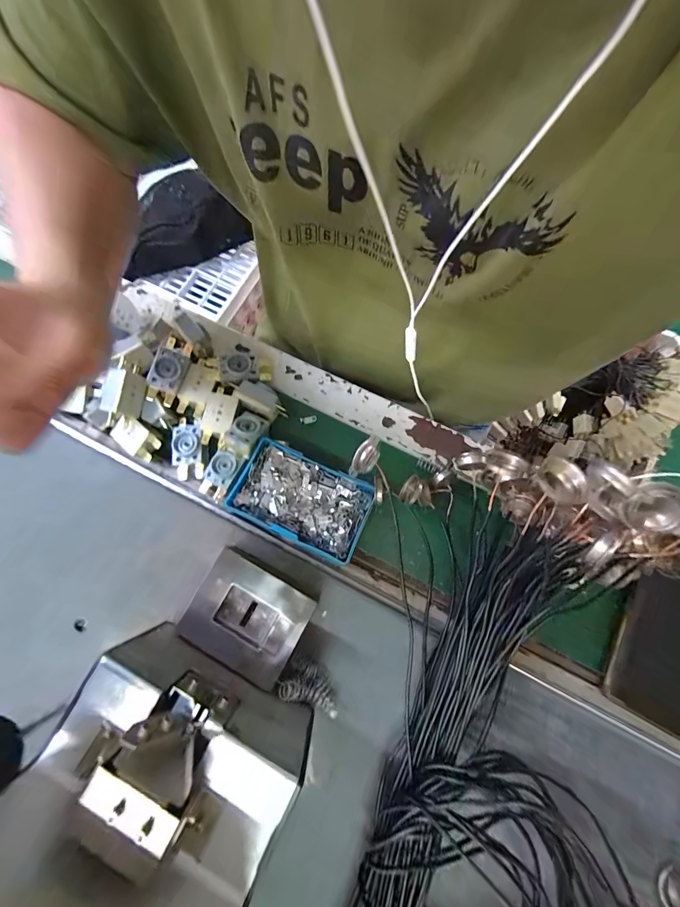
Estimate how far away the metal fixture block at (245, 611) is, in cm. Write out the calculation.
Edges: (197, 588), (294, 650)
Actual size ≈ 8.5 cm
Size in the image = √((294 − 197)² + (650 − 588)²) = 115 px
Focal length ≈ 350 px
Depth = focal length × actual size / size in the image = 350 × 8.5 / 115 = 25.9 cm
